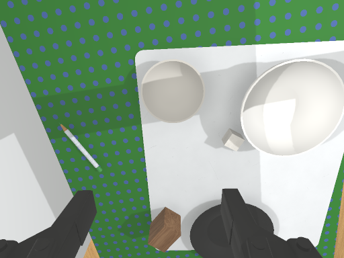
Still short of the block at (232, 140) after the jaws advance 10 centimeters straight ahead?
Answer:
Yep.
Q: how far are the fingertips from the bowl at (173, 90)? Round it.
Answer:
30 centimeters.
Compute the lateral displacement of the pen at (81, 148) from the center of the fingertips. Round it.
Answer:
Left: 18 centimeters.
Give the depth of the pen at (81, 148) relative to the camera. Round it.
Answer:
44 centimeters.
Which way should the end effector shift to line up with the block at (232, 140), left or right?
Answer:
Right.
